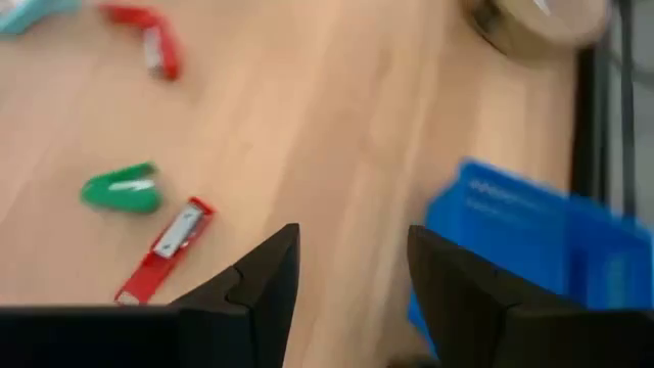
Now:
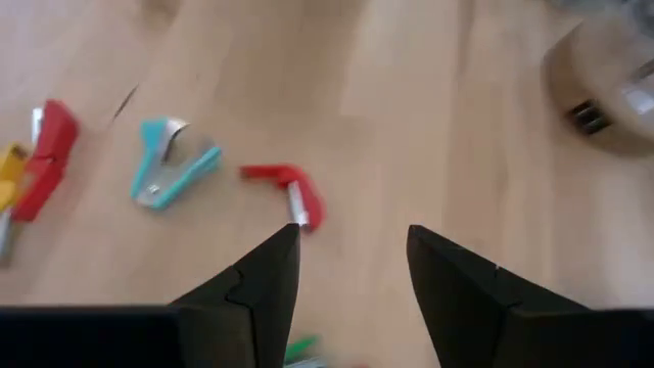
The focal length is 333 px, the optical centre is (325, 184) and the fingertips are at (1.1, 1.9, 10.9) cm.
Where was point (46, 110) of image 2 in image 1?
out of view
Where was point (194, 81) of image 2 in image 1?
out of view
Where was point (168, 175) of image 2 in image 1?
out of view
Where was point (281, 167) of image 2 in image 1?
[140, 9]
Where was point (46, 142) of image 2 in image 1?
out of view
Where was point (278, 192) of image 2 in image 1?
[133, 33]
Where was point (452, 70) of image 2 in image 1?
out of view
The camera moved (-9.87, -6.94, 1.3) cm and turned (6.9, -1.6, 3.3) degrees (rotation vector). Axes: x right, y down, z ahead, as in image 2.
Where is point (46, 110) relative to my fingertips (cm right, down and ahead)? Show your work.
Same point in image 1: out of view, so can't triangulate
Depth ≈ 19.7 cm
Right of the camera ≈ -16.8 cm
Down from the camera ≈ -4.4 cm
Offset = (right, down, depth) − fingertips = (-16.8, -4.4, 19.7) − (1.1, 1.9, 10.9) = (-17.9, -6.3, 8.8) cm
Would closing now pinch that exact spot? no
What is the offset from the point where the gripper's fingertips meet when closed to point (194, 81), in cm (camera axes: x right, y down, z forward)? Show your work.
Same point in image 1: out of view, so can't triangulate
Depth ≈ 24.1 cm
Right of the camera = (x − centre x) × depth ÷ focal length = (194 − 325) × 24.1 ÷ 333 = -9.5 cm
Down from the camera = (y − centre y) × depth ÷ focal length = (81 − 184) × 24.1 ÷ 333 = -7.5 cm
Offset = (right, down, depth) − fingertips = (-9.5, -7.5, 24.1) − (1.1, 1.9, 10.9) = (-10.6, -9.4, 13.2) cm
Would closing now pinch that exact spot? no
